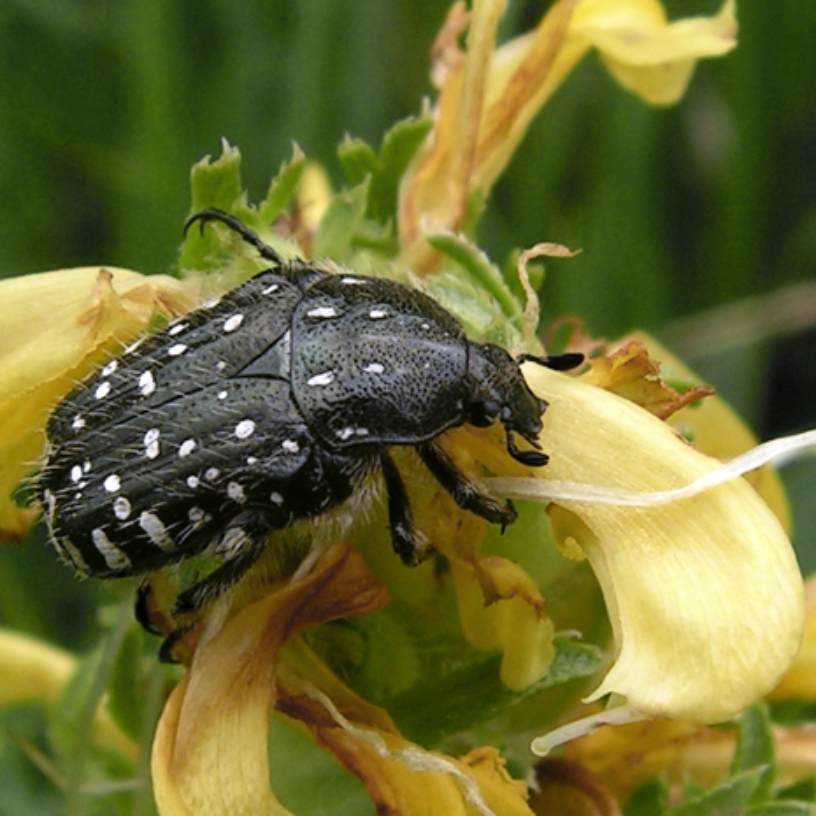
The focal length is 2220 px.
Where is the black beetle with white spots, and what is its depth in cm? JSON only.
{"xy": [274, 420], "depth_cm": 4.7}
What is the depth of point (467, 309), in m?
0.052
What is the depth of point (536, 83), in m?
0.057
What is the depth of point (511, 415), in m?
0.047
